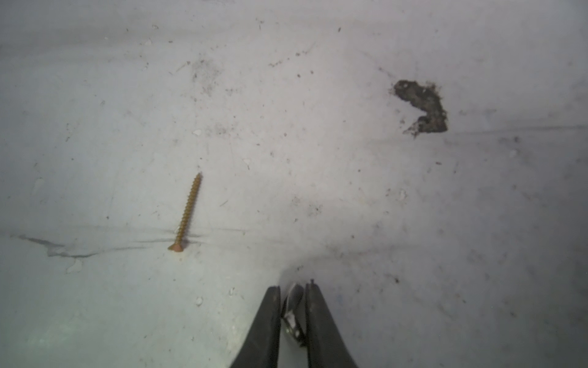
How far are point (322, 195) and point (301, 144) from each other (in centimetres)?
2.7

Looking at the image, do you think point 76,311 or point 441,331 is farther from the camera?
point 76,311

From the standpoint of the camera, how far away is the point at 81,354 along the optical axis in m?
0.108

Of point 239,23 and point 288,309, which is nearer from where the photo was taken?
point 288,309

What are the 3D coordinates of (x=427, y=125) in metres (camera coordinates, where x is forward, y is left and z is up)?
(0.103, -0.068, 0.024)

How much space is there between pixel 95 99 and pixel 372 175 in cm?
17.3

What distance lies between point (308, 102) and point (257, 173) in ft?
0.149

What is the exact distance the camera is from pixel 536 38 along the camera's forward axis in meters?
0.103

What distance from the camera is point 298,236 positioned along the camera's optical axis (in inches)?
4.06

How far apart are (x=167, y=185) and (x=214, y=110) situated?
0.156ft

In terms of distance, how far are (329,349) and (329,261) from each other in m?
0.041

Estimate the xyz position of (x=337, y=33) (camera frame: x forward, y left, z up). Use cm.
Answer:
(11.7, -2.6, 7.6)

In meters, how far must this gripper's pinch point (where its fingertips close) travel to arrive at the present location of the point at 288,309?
0.007

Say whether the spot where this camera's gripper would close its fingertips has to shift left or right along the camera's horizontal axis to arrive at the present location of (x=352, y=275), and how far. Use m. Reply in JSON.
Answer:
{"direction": "right", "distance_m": 0.030}

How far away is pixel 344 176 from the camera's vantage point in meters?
0.105

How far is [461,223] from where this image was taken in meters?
0.095

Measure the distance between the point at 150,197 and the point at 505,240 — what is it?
17.6 cm

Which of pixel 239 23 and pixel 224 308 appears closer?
pixel 224 308

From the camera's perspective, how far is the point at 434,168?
100 mm

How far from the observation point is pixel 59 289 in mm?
115

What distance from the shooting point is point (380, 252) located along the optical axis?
0.097 meters

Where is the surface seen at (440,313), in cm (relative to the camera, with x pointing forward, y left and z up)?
(9.1, -6.6, -5.6)

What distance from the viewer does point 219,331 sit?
101mm

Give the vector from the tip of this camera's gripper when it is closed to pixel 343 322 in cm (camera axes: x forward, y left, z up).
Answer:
(0.1, -2.5, -1.2)

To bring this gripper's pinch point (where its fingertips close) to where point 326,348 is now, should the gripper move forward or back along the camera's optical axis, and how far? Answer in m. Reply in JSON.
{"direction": "back", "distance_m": 0.034}
